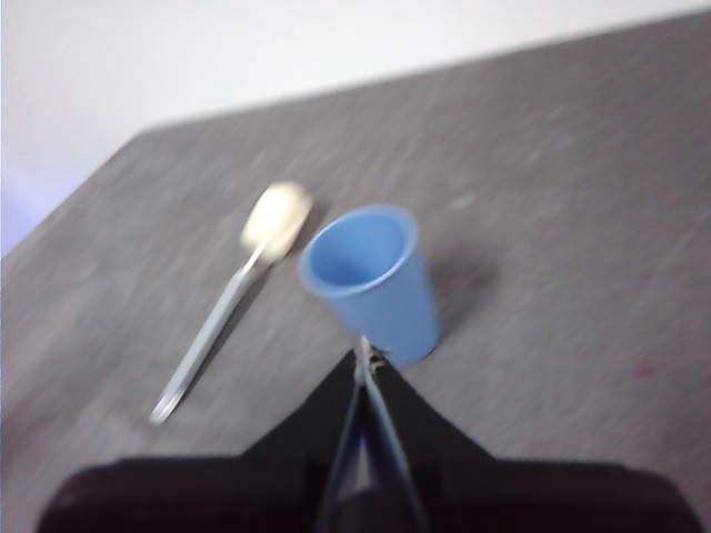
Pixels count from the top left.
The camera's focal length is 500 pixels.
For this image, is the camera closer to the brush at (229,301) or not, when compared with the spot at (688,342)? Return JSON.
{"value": false}
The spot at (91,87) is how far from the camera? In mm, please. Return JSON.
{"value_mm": 990}
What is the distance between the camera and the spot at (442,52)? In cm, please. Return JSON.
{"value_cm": 73.1}
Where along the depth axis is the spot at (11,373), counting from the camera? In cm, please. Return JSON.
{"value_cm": 58.9}
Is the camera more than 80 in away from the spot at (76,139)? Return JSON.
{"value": false}
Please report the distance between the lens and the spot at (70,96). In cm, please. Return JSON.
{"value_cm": 102.3}
